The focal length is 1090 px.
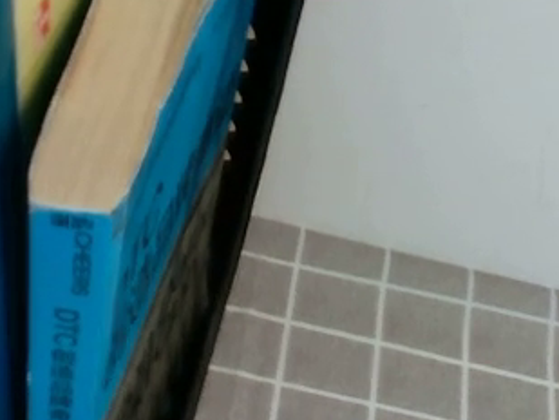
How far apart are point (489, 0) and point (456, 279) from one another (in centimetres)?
17.1

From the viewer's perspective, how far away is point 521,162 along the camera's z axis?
22.08 inches

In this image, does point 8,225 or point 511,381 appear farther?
point 511,381

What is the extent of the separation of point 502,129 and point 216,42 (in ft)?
0.740

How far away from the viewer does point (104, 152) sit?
283 mm

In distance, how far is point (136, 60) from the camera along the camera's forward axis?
0.309 m

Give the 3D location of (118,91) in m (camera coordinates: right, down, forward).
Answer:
(-0.042, -0.031, 0.299)

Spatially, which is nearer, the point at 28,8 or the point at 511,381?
the point at 28,8

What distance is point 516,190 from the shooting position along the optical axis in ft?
1.885

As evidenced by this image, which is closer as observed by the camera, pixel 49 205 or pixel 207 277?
pixel 49 205

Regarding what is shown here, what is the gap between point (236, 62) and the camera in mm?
430

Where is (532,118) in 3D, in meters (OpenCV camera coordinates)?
(0.125, -0.045, 0.541)

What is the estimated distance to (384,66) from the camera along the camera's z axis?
53.2 centimetres

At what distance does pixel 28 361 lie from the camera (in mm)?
320

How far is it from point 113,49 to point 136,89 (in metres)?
0.016

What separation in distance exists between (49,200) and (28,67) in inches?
1.69

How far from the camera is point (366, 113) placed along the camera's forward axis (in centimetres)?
55.2

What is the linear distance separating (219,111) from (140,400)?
0.401ft

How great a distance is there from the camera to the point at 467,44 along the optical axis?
51.7 centimetres

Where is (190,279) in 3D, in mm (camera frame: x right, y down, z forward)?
(-40, 32, 500)

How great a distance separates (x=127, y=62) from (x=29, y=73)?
27 millimetres
